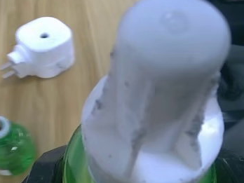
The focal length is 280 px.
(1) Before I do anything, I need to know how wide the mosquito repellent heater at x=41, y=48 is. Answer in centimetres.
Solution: It measures about 6.6 cm.
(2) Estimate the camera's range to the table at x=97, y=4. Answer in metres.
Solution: Close to 0.420 m.
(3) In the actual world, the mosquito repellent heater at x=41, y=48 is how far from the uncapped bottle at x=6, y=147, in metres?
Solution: Around 0.125 m, point to point.
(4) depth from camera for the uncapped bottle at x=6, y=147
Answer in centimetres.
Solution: I'd estimate 22.8 cm.
